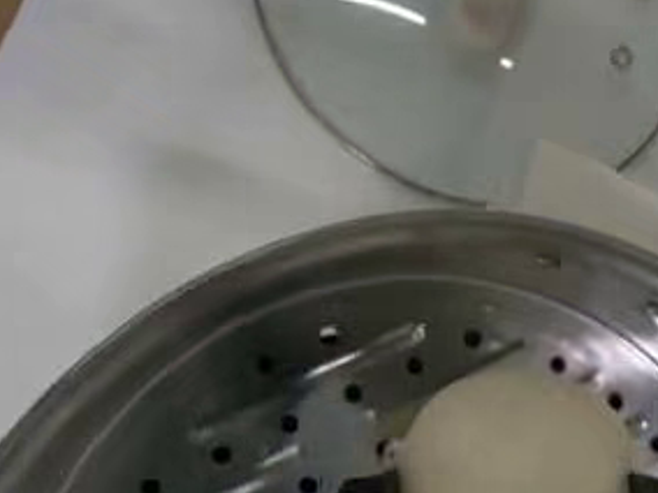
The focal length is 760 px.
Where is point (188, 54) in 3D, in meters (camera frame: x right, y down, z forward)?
(-0.075, -0.106, 0.454)

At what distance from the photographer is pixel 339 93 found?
0.450 meters

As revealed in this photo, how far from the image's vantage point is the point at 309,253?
0.257 metres

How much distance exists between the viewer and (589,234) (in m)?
0.245

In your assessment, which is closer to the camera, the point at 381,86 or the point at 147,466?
the point at 147,466

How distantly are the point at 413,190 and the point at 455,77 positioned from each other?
0.244 feet

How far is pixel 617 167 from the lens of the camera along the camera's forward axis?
0.448m

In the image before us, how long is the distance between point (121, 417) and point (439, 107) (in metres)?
0.271

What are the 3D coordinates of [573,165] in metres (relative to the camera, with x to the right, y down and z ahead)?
(0.082, -0.028, 0.247)

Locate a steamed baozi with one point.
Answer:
[510,466]

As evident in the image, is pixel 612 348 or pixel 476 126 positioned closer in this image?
pixel 612 348

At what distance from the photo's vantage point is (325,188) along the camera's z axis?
0.441 metres

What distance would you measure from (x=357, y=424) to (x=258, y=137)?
0.220 m

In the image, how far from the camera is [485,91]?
455mm

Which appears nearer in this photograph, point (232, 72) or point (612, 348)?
point (612, 348)

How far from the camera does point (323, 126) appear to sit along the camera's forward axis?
44.9 centimetres

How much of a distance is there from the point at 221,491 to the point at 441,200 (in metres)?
0.231

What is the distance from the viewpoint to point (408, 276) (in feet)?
0.866
